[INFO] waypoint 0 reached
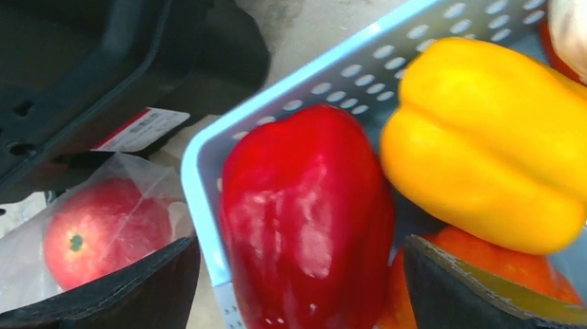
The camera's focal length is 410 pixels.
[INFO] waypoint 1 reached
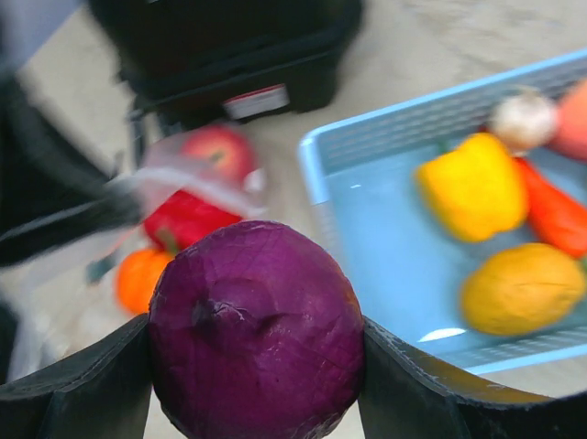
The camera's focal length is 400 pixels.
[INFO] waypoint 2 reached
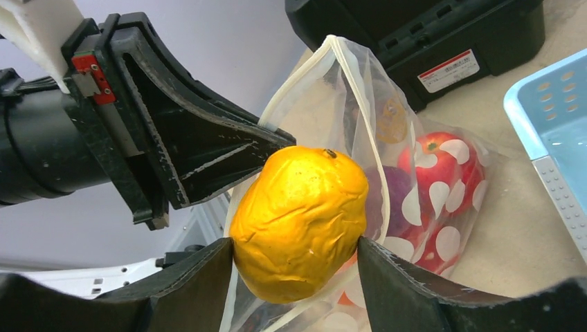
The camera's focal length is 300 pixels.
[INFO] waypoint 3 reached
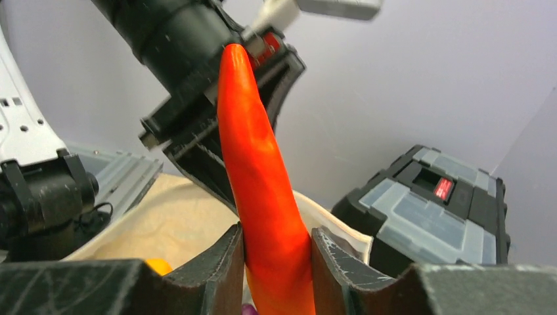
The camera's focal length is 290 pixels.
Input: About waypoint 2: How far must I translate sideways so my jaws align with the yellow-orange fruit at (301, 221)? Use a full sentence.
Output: The sideways correction needed to align the end effector with the yellow-orange fruit at (301, 221) is 0.4cm right.
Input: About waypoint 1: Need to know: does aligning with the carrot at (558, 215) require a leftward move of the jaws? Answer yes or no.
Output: no
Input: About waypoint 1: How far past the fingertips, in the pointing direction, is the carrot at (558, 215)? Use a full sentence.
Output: Depth-wise, along the approach, the carrot at (558, 215) lies in front of the fingers by 15.0cm.
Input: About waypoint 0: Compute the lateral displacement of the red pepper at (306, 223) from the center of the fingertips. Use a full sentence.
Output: The arm's lateral step to align the jaws with the red pepper at (306, 223) is 0.3cm right.
